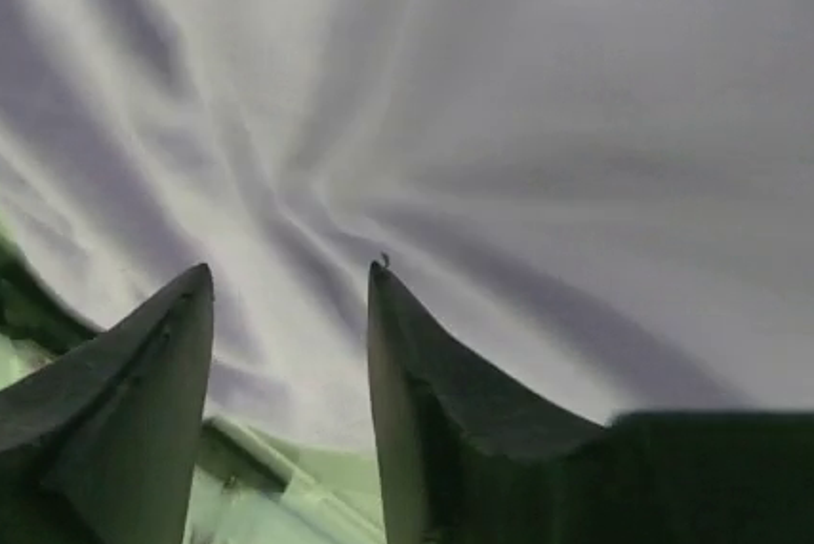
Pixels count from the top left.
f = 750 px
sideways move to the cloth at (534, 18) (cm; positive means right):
4.6
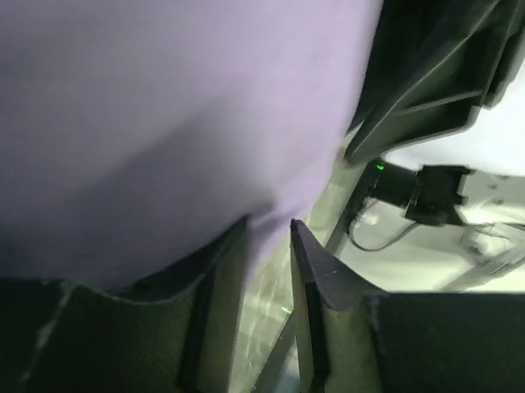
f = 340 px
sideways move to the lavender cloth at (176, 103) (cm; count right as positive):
-2.3
